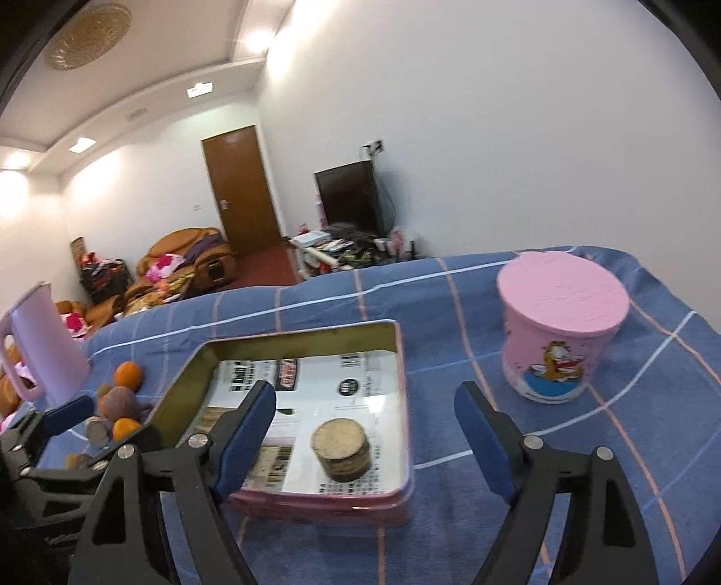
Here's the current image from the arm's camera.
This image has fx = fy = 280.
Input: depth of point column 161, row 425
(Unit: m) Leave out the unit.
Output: 0.172
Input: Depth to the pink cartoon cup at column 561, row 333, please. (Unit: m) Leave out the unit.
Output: 0.128
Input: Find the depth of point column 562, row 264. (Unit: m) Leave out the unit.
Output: 0.174
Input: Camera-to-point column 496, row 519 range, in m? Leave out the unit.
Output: 0.108
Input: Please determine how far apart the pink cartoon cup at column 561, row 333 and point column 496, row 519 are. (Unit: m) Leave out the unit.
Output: 0.113
